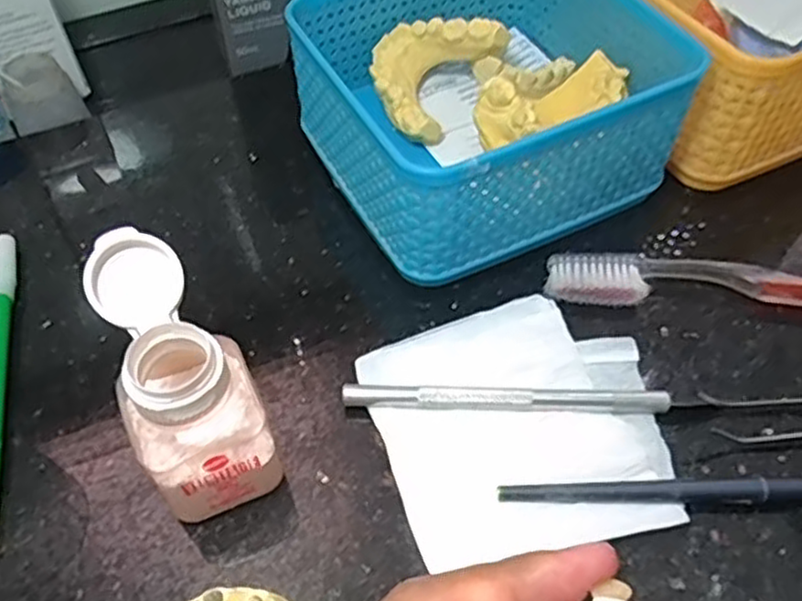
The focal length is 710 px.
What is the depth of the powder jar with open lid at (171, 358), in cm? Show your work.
Opposite edges: (114, 228), (235, 508)
True size ≈ 9.9 cm
Size in pixels = √((235 − 114)² + (508 − 228)²) = 305 px
Depth = focal length × true size ÷ size in pixels = 710 × 9.9 ÷ 305 = 23.0 cm
